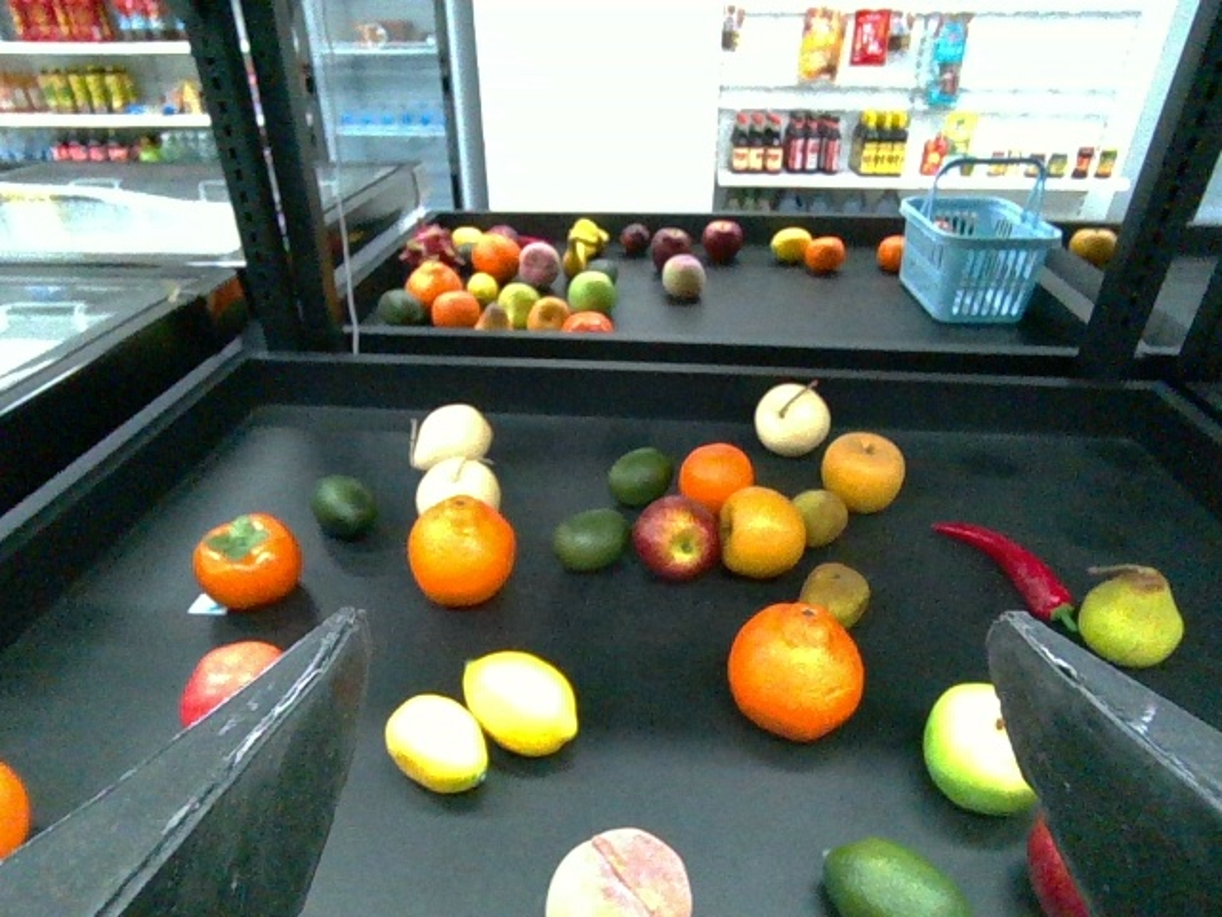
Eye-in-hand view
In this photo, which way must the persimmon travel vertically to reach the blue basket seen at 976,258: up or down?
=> up
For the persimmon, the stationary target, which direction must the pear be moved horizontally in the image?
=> left
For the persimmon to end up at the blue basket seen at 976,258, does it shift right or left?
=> right
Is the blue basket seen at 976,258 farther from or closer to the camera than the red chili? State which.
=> farther
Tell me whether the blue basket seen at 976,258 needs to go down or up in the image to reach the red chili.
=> down
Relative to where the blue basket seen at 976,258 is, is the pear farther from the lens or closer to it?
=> closer
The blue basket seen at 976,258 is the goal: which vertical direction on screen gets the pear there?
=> up
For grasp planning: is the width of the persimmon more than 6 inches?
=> no
